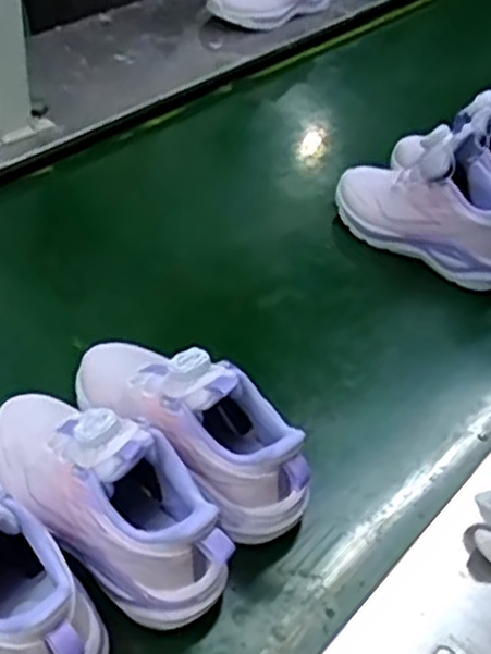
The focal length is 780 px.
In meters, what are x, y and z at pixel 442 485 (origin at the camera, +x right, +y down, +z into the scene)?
(0.149, 0.120, 0.590)

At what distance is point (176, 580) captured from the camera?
455 millimetres

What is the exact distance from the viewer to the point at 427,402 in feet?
2.158

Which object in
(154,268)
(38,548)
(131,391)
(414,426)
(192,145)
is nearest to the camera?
(38,548)

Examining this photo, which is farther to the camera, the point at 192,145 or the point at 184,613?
the point at 192,145

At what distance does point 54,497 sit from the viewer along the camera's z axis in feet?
1.605

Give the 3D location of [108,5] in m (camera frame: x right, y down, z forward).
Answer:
(-0.206, -0.479, 1.198)

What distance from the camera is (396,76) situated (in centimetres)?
125.6

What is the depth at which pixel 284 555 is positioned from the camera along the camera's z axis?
529 millimetres

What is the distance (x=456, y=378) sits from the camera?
0.685 m

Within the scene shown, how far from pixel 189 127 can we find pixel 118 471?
0.720 metres

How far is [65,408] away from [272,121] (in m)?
0.706

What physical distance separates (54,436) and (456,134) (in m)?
0.479

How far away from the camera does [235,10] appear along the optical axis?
114.6cm

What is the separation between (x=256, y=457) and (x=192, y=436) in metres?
0.047

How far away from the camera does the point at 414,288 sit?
2.582ft

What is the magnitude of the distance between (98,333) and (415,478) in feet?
0.957

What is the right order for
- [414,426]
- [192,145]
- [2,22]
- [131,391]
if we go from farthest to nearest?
1. [192,145]
2. [2,22]
3. [414,426]
4. [131,391]

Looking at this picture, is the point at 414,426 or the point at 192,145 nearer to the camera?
the point at 414,426

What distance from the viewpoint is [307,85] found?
3.858ft

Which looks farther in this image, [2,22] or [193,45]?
[193,45]

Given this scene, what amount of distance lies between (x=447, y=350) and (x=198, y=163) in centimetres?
50.8

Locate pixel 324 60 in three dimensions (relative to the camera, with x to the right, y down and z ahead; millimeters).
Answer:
(119, -400, 1218)
